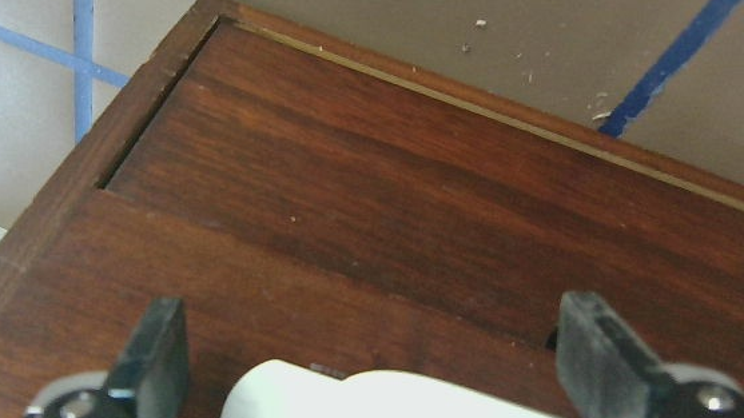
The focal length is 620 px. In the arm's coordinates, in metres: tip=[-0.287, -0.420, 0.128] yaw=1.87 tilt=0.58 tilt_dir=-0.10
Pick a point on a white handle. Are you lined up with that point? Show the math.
White handle: pixel (396, 417)
Going straight down, the gripper lands at: (438, 32)
Error right in the image ≈ 0.010 m, after correcting for the viewing angle (in raw pixels, the point is left of the landing spot)
Error up in the image ≈ -0.035 m
Image right, in the arm's axes = (cos(yaw), sin(yaw)) = (cos(1.87), sin(1.87)) = (-0.295, 0.956)
Image up, in the arm's axes = (-sin(yaw), cos(yaw)) = (-0.956, -0.295)
Move = error right · image right + error up · image up = 0.010 · (-0.295, 0.956) + (-0.035) · (-0.956, -0.295) = (0.031, 0.020) m
Goal = tip + move = (-0.287, -0.420) + (0.031, 0.020) = (-0.256, -0.400) m
Distance to move = √(0.031² + 0.020²) = 0.037 m
Lined up (within 0.02 m)? 0.037 ≥ 0.02, so no
